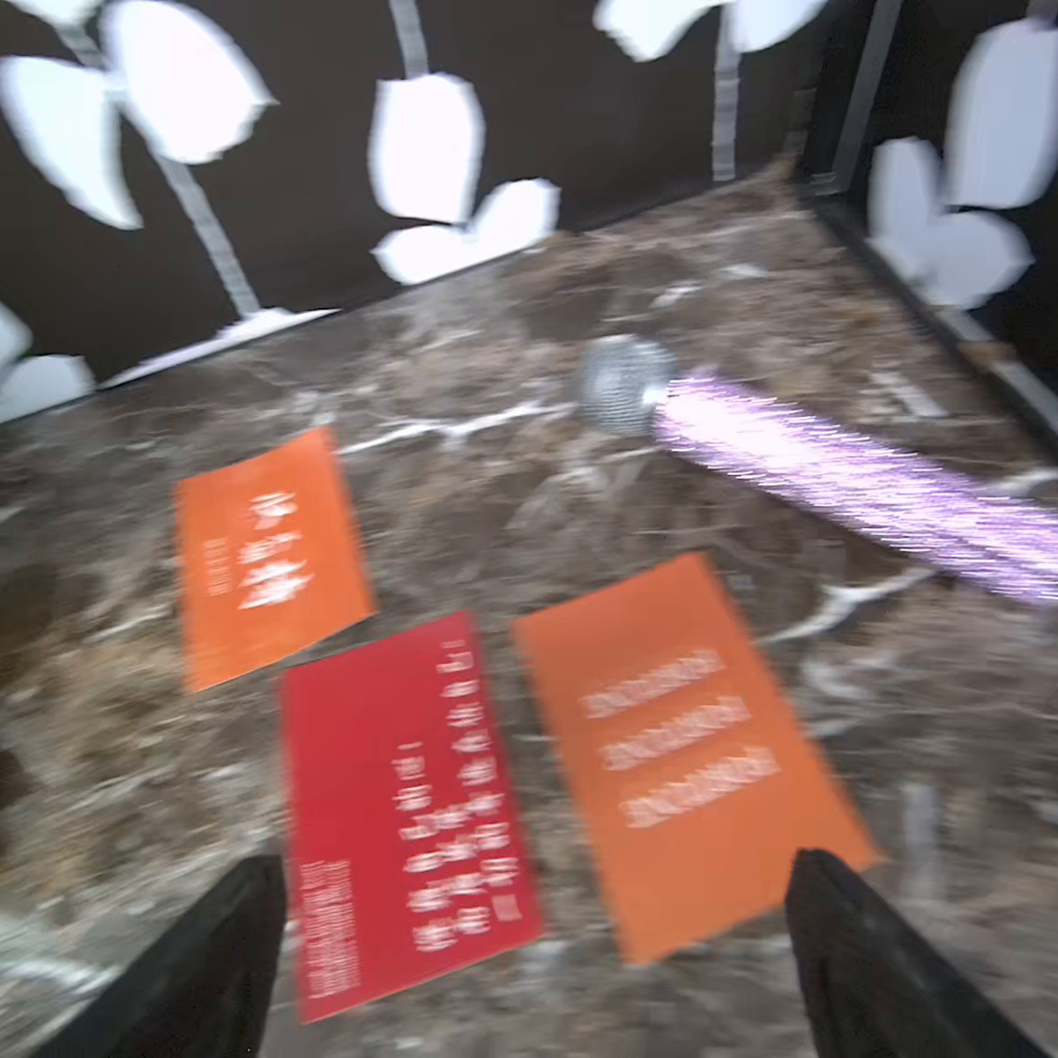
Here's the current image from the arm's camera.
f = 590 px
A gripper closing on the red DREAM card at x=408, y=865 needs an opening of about 9.8 cm.
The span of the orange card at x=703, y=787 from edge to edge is 10.0 cm.
